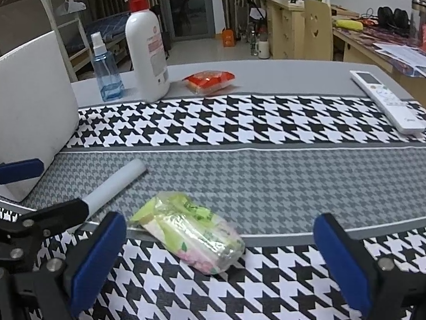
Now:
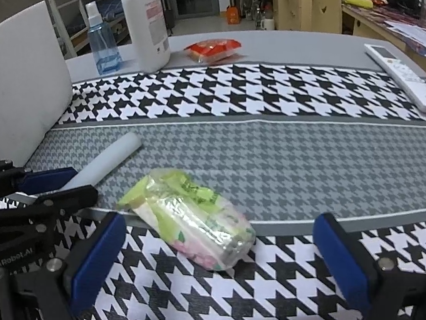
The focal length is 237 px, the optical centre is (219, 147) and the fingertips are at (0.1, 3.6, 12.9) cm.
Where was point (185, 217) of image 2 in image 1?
[187, 230]
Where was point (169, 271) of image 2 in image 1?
[173, 276]
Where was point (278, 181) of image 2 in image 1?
[265, 201]
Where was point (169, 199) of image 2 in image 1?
[174, 217]
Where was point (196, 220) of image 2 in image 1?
[196, 233]
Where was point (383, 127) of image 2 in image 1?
[362, 151]
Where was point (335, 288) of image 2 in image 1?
[314, 289]
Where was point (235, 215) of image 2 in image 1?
[227, 229]
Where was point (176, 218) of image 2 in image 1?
[180, 232]
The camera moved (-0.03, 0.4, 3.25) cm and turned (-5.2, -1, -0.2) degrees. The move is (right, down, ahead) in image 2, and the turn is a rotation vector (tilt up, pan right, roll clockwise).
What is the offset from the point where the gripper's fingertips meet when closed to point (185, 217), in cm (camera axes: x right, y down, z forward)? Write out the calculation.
Same point in image 1: (187, 230)
Lens distortion: too large to triangulate
Depth by eye: about 12.6 cm
Right of the camera = (x - centre x) * depth / focal length = (185 - 219) * 12.6 / 237 = -1.8 cm
Down from the camera = (y - centre y) * depth / focal length = (217 - 147) * 12.6 / 237 = 3.7 cm
From the fingertips = (right, down, depth) - fingertips = (-1.8, 3.7, 12.6) - (0.1, 3.6, 12.9) = (-1.9, 0.1, -0.3) cm
Between the fingers? maybe
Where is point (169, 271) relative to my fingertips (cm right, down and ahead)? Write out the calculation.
Same point in image 1: (173, 276)
Lens distortion: too large to triangulate
Depth by eye: about 13.0 cm
Right of the camera: about -3.1 cm
Down from the camera: about 7.7 cm
From the fingertips = (right, down, depth) - fingertips = (-3.1, 7.7, 13.0) - (0.1, 3.6, 12.9) = (-3.2, 4.1, 0.1) cm
Between the fingers? no
